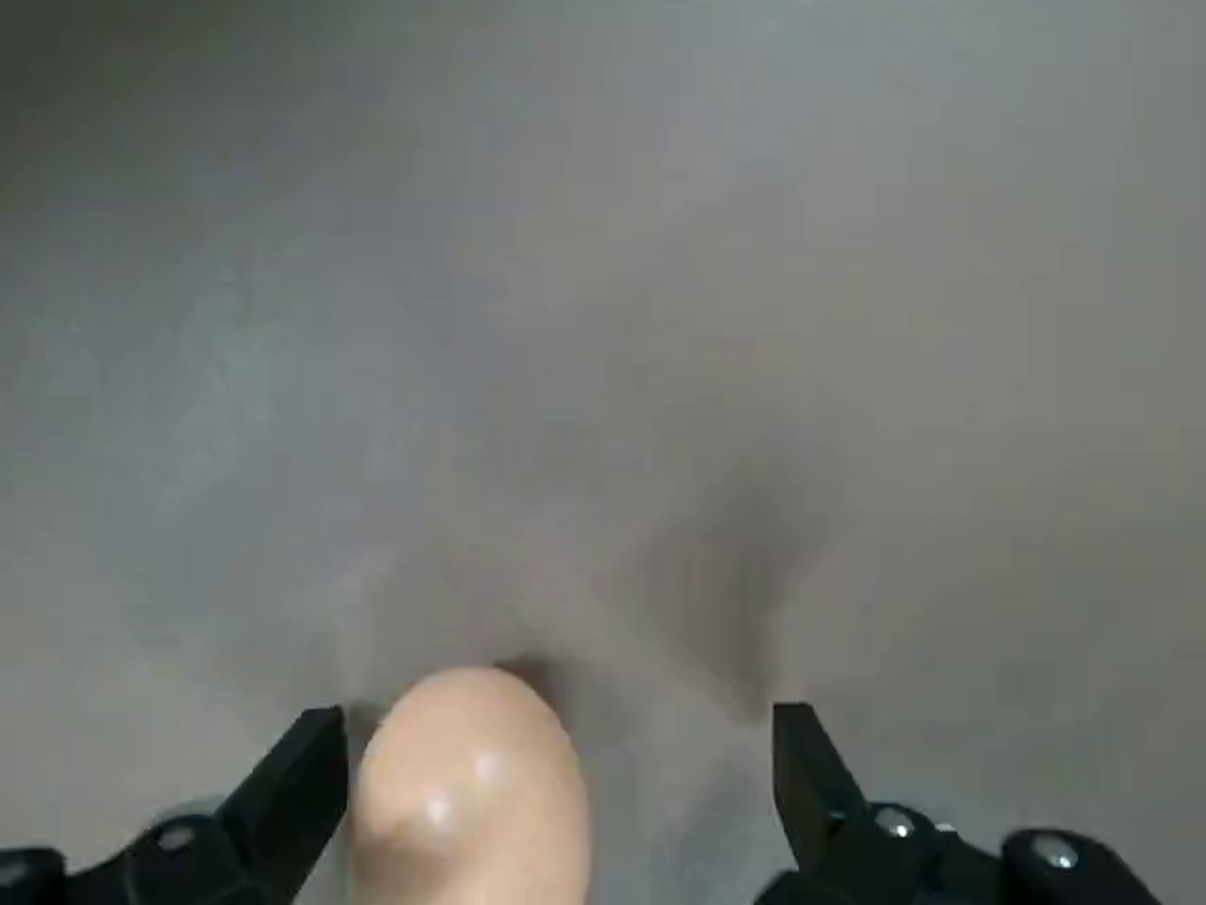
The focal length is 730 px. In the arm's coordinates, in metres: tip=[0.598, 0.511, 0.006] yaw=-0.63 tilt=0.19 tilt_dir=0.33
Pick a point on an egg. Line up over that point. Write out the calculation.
Egg: pixel (472, 815)
Spot straight below the gripper: (565, 711)
Gap right in the picture ≈ -0.017 m
Gap up in the picture ≈ -0.006 m
Picture right, in the arm's axes = (cos(yaw), sin(yaw)) = (cos(-0.63), sin(-0.63)) = (0.808, -0.589)
Picture up, in the arm's axes = (-sin(yaw), cos(yaw)) = (0.589, 0.808)
Move = gap right × picture right + gap up × picture up = -0.017 × (0.808, -0.589) + (-0.006) × (0.589, 0.808) = (-0.017, 0.005) m
New position = tip + move = (0.598, 0.511) + (-0.017, 0.005) = (0.581, 0.516) m
Distance to move = √((-0.017)² + 0.005²) = 0.018 m
Lined up to begin with (within 0.02 m)? 0.018 < 0.02, so yes
